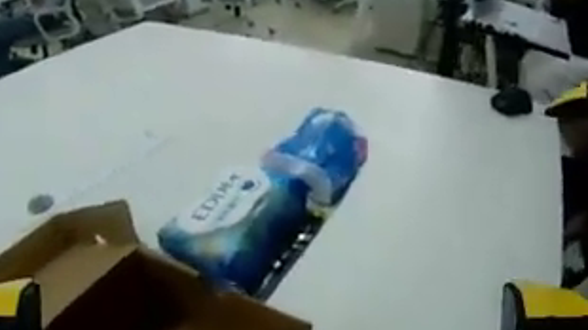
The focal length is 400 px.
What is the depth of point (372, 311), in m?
0.33
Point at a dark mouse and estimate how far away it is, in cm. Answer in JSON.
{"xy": [514, 103], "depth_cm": 63.6}
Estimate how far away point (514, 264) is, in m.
0.36
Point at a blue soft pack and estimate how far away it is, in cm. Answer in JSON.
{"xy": [243, 222], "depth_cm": 35.4}
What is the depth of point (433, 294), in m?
0.34
